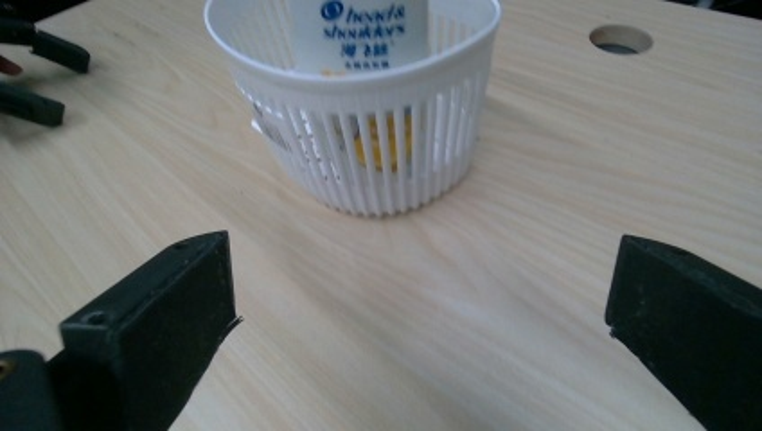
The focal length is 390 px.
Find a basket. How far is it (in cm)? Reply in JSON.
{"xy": [369, 131], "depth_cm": 17.9}
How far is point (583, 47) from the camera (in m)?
0.326
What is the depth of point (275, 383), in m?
0.186
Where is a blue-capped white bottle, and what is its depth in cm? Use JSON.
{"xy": [358, 36], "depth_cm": 15.6}
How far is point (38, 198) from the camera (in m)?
0.279
